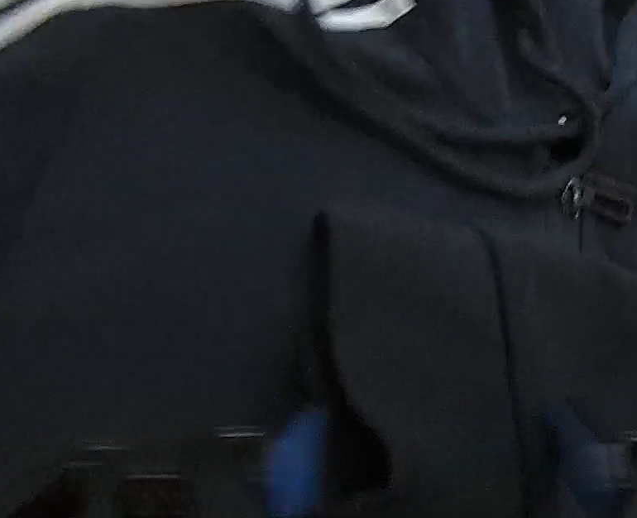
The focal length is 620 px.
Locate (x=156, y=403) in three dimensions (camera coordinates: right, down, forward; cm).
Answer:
(-4.0, 3.4, 14.4)

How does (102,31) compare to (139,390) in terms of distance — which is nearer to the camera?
(139,390)

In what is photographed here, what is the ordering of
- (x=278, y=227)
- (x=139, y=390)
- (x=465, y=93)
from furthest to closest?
1. (x=465, y=93)
2. (x=278, y=227)
3. (x=139, y=390)

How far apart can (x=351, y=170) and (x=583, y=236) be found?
0.354 feet

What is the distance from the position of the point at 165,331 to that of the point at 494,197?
124 millimetres

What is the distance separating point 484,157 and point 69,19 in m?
0.16

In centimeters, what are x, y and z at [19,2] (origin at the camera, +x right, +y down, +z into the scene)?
(-11.0, -8.7, 18.5)

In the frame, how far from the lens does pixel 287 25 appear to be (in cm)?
19.5

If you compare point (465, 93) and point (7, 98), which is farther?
point (465, 93)

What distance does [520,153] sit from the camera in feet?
0.76

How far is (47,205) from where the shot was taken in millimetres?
151

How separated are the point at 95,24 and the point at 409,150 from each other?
0.12 meters

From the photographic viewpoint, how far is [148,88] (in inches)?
6.87

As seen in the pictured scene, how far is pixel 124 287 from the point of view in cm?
14.9

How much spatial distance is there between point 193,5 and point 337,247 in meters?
0.10

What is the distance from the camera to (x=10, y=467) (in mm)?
125

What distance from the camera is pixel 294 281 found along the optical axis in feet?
0.54

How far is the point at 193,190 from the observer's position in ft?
0.55

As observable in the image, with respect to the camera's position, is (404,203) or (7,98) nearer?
(7,98)

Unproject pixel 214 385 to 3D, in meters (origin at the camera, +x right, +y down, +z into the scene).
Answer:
(-0.027, 0.031, 0.151)

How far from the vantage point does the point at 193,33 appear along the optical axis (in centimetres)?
19.2

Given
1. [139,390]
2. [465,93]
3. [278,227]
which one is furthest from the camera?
[465,93]

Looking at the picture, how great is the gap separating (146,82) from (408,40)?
4.35 inches
